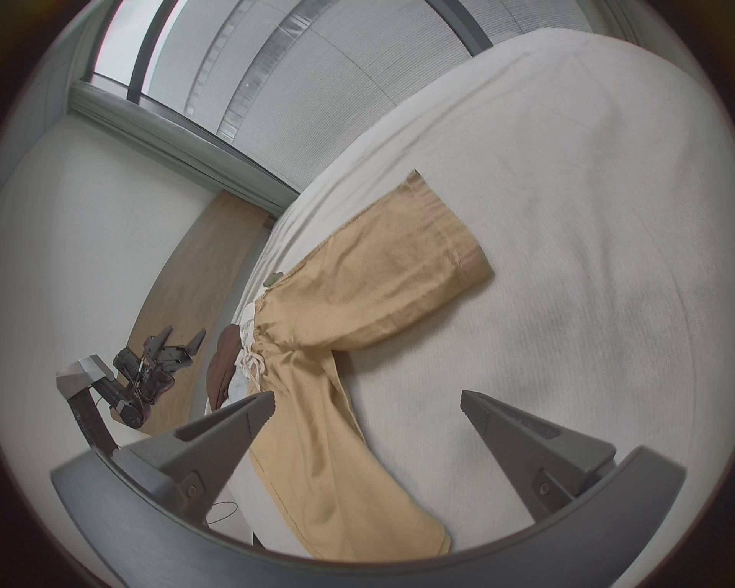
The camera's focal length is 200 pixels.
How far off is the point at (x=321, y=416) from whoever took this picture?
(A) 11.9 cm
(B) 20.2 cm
(B) 20.2 cm
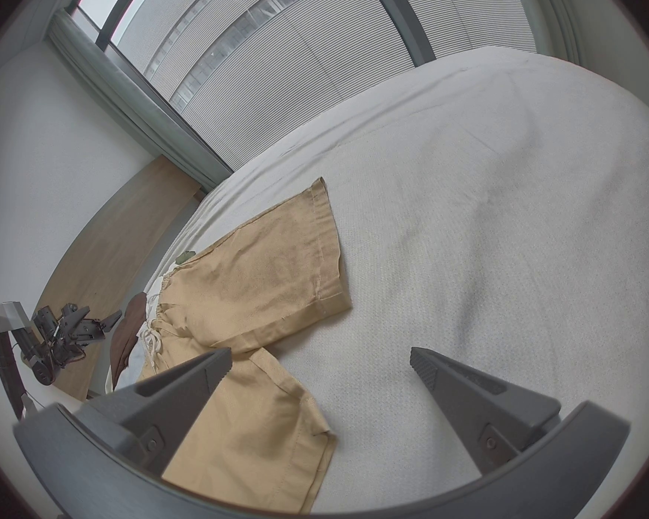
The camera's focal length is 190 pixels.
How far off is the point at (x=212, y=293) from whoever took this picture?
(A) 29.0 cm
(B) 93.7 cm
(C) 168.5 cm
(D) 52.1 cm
(A) 29.0 cm
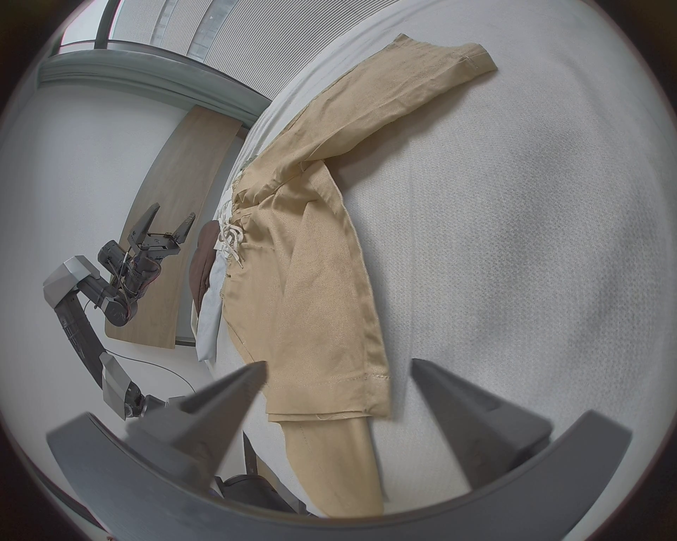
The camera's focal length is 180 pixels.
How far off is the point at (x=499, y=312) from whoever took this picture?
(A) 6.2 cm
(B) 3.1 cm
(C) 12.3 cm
(A) 6.2 cm
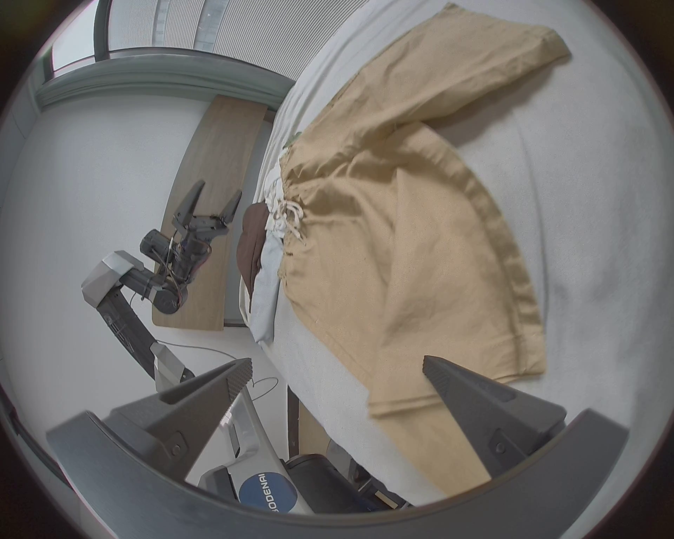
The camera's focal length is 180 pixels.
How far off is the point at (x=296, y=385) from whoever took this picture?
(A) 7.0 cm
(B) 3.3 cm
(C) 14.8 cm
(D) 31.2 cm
(D) 31.2 cm
